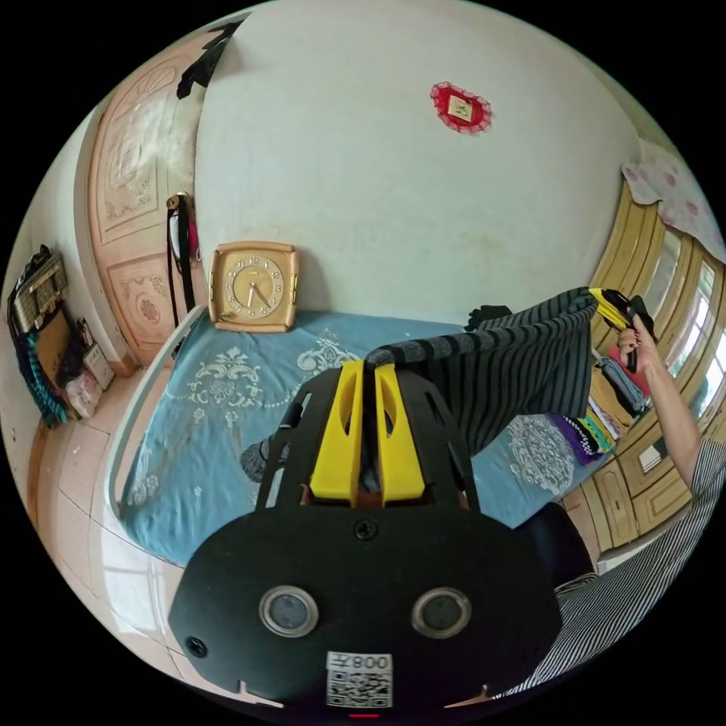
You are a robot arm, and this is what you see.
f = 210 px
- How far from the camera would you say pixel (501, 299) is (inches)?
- 47.5 inches.
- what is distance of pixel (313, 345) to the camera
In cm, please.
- 91.6 centimetres.
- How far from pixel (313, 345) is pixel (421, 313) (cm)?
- 67.3 centimetres.
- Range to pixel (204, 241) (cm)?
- 70.4 centimetres.
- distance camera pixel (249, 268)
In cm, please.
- 80.7 centimetres.
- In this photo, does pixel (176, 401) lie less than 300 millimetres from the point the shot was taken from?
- No.
